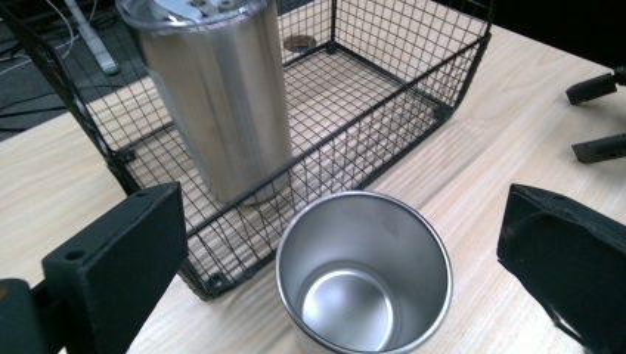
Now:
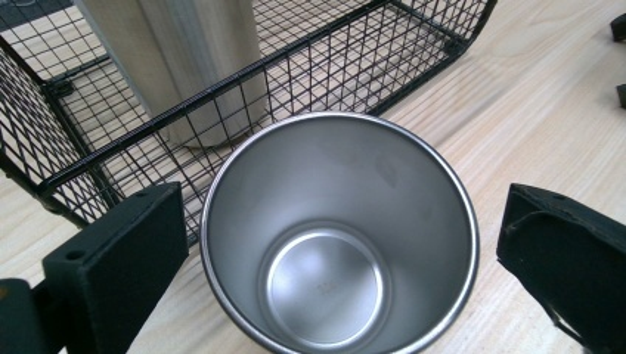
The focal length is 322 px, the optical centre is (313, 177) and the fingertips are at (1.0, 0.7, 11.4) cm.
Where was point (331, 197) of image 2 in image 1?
[353, 247]
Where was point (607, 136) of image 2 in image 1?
[568, 185]
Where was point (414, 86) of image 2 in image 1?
[410, 148]
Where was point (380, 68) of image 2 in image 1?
[383, 135]
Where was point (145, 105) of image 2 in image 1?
[200, 167]
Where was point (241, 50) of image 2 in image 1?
[280, 137]
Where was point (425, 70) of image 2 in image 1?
[419, 134]
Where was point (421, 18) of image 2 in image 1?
[415, 90]
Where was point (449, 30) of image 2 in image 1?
[437, 99]
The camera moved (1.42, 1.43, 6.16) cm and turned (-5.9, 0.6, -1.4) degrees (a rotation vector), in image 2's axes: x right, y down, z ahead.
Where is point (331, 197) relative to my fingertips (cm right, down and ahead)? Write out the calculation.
In image 1: (353, 247)
Lens distortion: small
Without the rotation = (353, 247) rotated by (5.9, -0.6, 1.4) degrees = (348, 214)
Shift in x = 348 - 331 = 17 px
Pixels from centre = 348 - 313 = 35 px
Depth = (focal length * move right - pixels from centre * move ahead) / shift = (322 * 1.42 - 35 * 6.16) / 17 = (457.24 - 215.6) / 17 = 241.64 / 17 = 14.2 cm
Right of the camera = (x - centre x) * depth / focal length = (331 - 313) * 14.2 / 322 = 0.8 cm
Down from the camera = (y - centre y) * depth / focal length = (197 - 177) * 14.2 / 322 = 0.9 cm
Offset = (right, down, depth) - fingertips = (0.8, 0.9, 14.2) - (1.0, 0.7, 11.4) = (-0.2, 0.2, 2.8) cm
Between the fingers? no
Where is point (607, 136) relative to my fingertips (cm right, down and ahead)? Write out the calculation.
In image 1: (568, 185)
Lens distortion: small
Without the rotation = (568, 185) rotated by (5.9, -0.6, 1.4) degrees = (563, 158)
Shift in x = 563 - 607 = -44 px
Pixels from centre = 563 - 313 = 250 px
Depth = (focal length * move right - pixels from centre * move ahead) / shift = (322 * 1.42 - 250 * 6.16) / (-44) = (457.24 - 1540) / (-44) = -1082.76 / (-44) = 24.6 cm
Right of the camera ≈ 22.8 cm
Down from the camera ≈ -3.2 cm
Offset = (right, down, depth) - fingertips = (22.8, -3.2, 24.6) - (1.0, 0.7, 11.4) = (21.8, -3.9, 13.2) cm
Between the fingers? no
